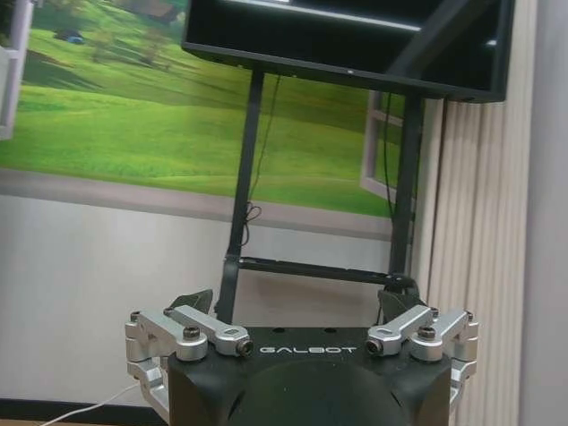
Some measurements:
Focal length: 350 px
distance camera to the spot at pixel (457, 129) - 116.4 centimetres.
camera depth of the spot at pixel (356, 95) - 126.1 centimetres.
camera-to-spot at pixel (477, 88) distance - 104.3 centimetres.
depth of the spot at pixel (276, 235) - 120.2 centimetres.
